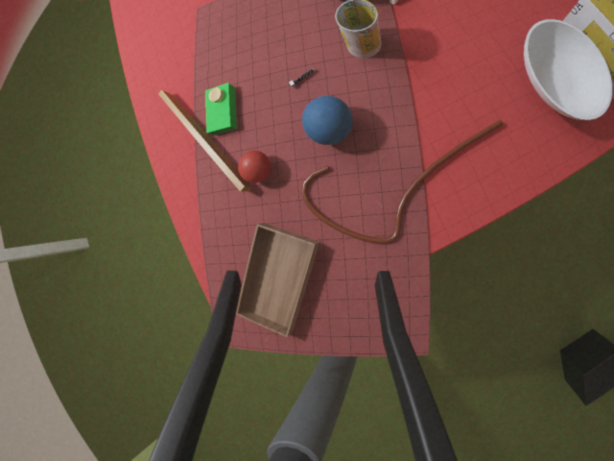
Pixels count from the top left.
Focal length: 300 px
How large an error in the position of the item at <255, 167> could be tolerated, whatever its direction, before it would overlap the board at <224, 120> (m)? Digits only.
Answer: 0.048
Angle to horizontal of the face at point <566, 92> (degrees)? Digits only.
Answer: 1
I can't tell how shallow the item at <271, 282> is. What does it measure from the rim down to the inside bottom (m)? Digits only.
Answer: 0.020
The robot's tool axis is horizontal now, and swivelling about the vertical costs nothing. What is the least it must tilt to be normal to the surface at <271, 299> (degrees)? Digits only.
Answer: 90
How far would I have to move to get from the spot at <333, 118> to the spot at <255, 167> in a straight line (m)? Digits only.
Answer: 0.106
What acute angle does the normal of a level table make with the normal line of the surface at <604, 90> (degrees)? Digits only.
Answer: 73
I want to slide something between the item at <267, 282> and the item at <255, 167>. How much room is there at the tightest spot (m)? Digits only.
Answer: 0.050
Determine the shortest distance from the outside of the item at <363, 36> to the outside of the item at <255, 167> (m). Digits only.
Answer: 0.166
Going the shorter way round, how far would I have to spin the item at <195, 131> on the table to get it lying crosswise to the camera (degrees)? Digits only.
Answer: 46
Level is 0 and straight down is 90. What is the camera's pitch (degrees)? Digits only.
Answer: 72
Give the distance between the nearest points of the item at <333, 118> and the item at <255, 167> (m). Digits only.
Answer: 0.056
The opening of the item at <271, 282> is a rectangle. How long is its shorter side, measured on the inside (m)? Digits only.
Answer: 0.071
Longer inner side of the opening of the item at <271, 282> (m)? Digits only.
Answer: 0.120
